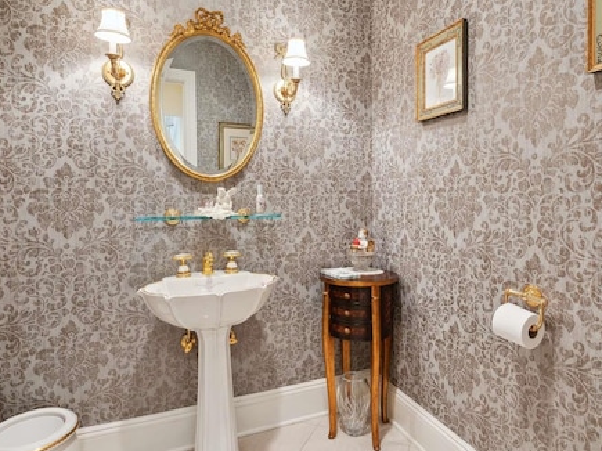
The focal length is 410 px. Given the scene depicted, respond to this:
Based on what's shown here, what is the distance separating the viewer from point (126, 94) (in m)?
2.07

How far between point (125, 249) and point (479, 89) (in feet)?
5.92

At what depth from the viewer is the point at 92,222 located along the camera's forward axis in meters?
2.04

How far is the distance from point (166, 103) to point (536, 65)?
168cm

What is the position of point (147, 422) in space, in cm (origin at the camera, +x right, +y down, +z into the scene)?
(-78, 100, 217)

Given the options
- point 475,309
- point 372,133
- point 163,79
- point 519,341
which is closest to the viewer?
point 519,341

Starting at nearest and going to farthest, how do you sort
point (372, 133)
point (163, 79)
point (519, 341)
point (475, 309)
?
point (519, 341) < point (475, 309) < point (163, 79) < point (372, 133)

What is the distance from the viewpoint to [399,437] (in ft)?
7.39

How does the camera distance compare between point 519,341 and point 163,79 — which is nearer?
point 519,341

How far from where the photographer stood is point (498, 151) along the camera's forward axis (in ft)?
5.18

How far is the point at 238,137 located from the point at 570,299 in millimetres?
1704

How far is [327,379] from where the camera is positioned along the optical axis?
90.9 inches

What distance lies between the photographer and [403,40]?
2188mm

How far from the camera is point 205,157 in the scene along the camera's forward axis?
2206 millimetres

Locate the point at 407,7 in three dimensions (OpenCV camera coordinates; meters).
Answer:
(0.57, -1.16, 2.13)

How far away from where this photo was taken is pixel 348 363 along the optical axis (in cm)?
251

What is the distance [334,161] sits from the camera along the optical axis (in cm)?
247

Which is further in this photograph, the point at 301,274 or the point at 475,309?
the point at 301,274

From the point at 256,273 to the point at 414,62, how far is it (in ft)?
4.60

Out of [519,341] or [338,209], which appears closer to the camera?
[519,341]

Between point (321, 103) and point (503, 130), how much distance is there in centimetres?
115

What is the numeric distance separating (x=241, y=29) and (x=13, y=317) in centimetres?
182

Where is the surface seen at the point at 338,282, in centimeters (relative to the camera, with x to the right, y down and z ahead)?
(20, 30, 216)
